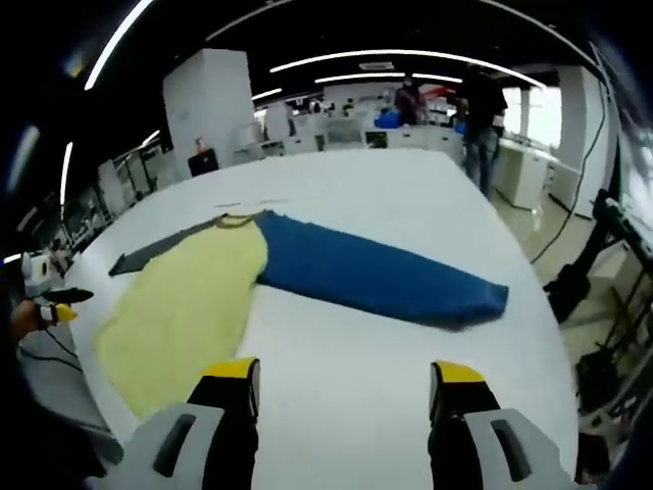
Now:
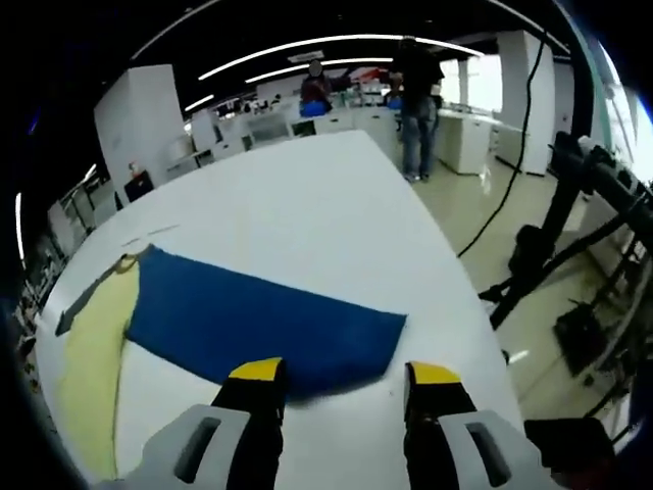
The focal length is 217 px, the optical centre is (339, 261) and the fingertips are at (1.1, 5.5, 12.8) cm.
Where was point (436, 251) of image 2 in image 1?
[515, 256]
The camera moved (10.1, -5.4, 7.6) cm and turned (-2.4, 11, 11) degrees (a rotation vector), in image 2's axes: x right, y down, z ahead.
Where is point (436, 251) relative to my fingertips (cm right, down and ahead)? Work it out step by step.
Match in image 1: (515, 256)
Lens distortion: too large to triangulate
Estimated depth ≈ 21.3 cm
Right of the camera ≈ 10.3 cm
Down from the camera ≈ -1.1 cm
Offset = (right, down, depth) - fingertips = (10.3, -1.1, 21.3) - (1.1, 5.5, 12.8) = (9.2, -6.6, 8.5) cm
Would the fingertips close on that exact spot? no
